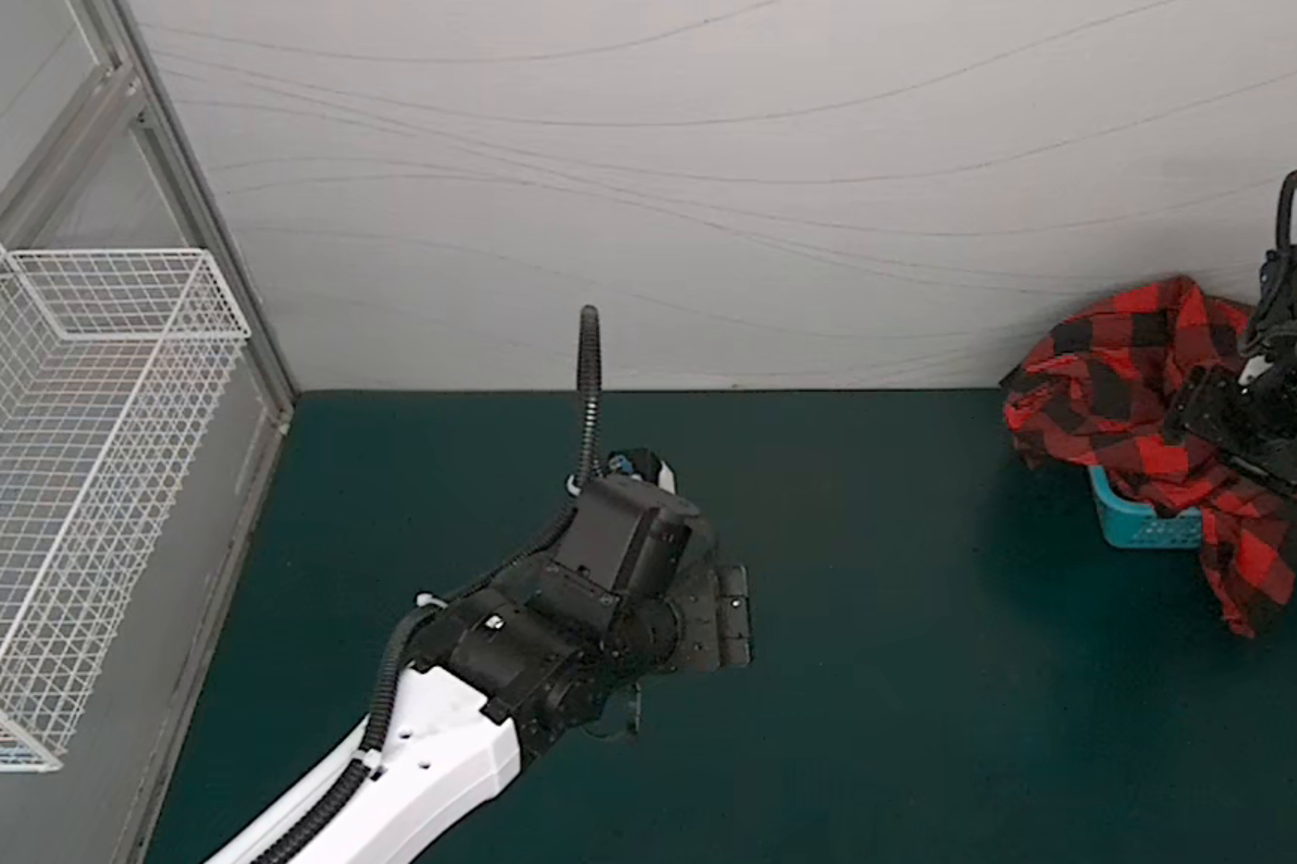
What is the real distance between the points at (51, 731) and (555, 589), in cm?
28.6
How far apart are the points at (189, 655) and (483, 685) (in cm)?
71.1
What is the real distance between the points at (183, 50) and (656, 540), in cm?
73.4
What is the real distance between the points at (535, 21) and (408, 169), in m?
0.221
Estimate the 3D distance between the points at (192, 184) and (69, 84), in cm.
15.0
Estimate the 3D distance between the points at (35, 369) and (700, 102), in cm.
56.9
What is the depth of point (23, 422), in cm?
77.6
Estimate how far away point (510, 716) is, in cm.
51.4
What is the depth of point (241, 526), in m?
1.179
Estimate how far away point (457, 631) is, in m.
0.545
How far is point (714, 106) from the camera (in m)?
0.986
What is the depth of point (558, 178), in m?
1.068
